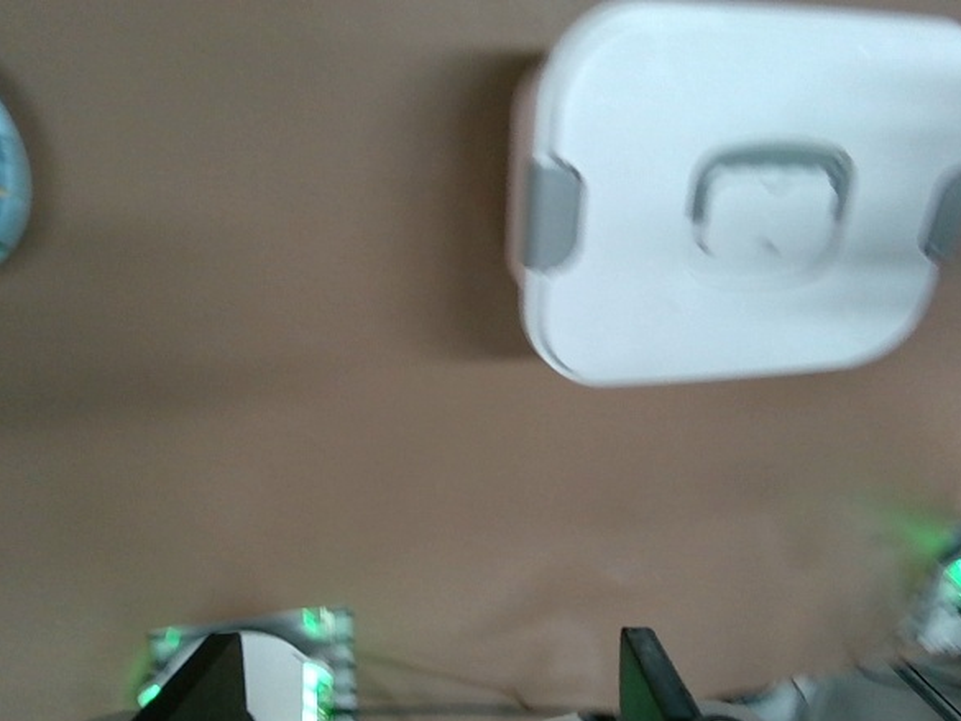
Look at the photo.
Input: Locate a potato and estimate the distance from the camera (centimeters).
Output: Not in frame
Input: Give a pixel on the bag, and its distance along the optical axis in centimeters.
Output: Bag not visible
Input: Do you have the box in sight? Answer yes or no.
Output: Yes
